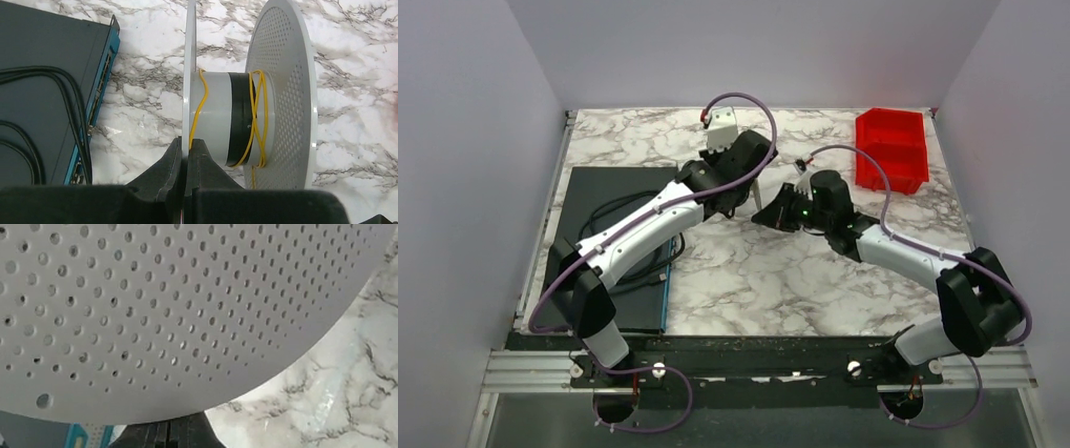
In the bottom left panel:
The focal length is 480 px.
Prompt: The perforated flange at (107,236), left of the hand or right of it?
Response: Left.

